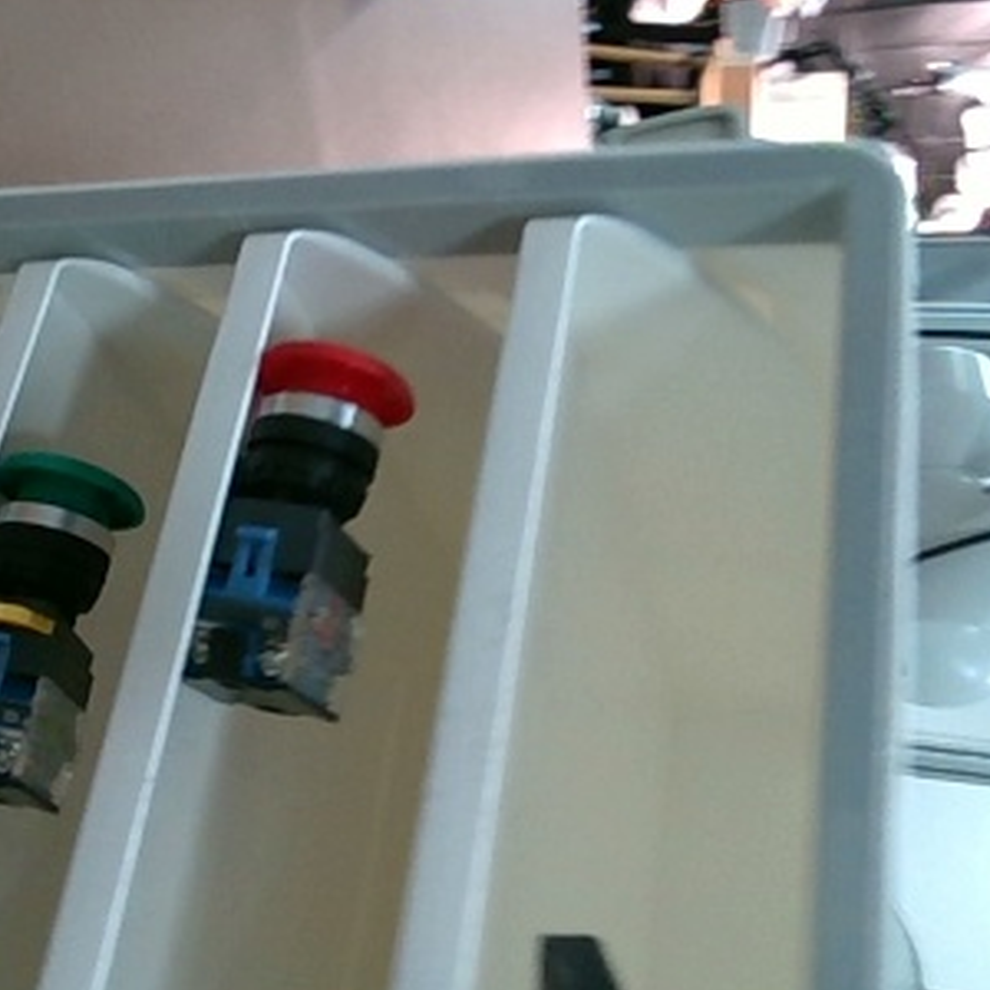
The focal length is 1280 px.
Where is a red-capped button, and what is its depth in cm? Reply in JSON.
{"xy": [348, 374], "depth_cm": 27.7}
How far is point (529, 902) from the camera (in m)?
0.25
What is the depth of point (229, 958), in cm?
26.9
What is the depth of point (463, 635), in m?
0.24
